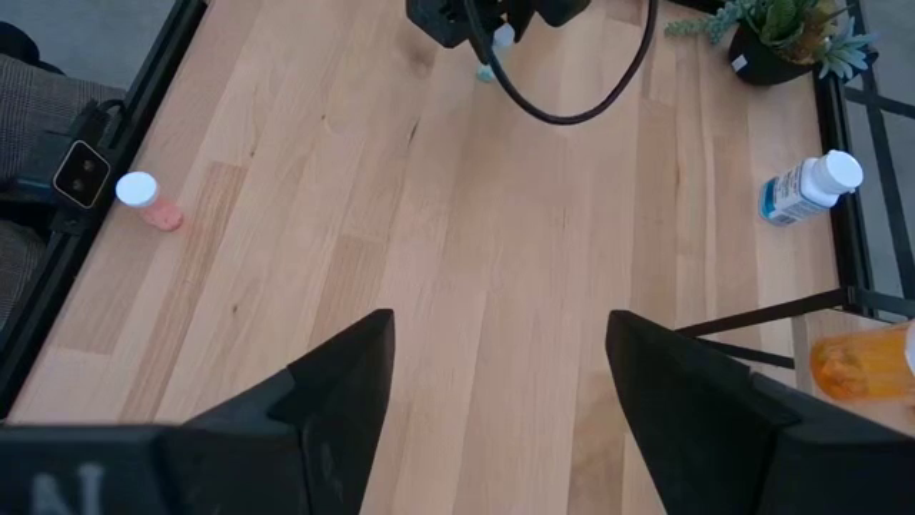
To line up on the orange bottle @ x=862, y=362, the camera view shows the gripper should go down.
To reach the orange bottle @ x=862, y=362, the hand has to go right.
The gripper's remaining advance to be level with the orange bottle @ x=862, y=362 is 13.3 centimetres.
